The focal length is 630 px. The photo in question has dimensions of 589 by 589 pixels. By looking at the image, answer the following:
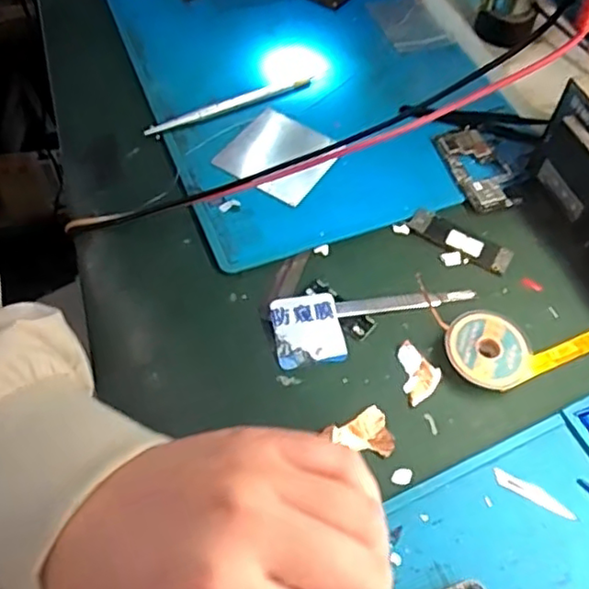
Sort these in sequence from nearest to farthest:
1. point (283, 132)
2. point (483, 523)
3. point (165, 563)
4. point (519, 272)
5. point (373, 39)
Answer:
1. point (165, 563)
2. point (483, 523)
3. point (519, 272)
4. point (283, 132)
5. point (373, 39)

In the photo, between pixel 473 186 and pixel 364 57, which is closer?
pixel 473 186

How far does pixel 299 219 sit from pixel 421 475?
6.58 inches

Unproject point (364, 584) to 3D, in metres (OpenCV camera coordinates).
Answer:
(0.022, 0.091, 0.205)

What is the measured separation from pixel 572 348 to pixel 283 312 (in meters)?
0.16

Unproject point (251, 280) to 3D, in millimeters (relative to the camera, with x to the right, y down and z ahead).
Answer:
(-25, -9, 367)

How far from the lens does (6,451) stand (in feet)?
0.84

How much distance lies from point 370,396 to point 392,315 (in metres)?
0.05

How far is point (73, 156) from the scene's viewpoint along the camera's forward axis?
0.41 m

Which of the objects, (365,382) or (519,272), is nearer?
(365,382)

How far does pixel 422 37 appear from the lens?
1.573ft

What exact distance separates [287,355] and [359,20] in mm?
307

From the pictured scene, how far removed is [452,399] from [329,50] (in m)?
0.30

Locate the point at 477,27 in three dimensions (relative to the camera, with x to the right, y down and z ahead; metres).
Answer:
(0.145, -0.212, 0.477)

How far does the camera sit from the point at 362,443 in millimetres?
317

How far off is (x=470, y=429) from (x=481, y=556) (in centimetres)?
6.0

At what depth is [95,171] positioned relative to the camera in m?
0.41

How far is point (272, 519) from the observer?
20.9 cm

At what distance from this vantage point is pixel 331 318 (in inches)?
13.85

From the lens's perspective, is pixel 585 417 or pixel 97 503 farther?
pixel 585 417

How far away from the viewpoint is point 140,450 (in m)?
0.25

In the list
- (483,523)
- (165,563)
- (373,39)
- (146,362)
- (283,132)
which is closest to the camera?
(165,563)

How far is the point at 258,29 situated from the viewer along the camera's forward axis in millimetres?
494
